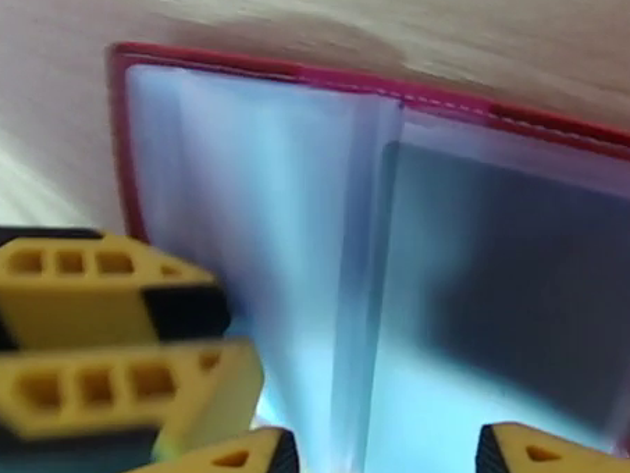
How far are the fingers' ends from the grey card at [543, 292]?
About 3.9 centimeters.
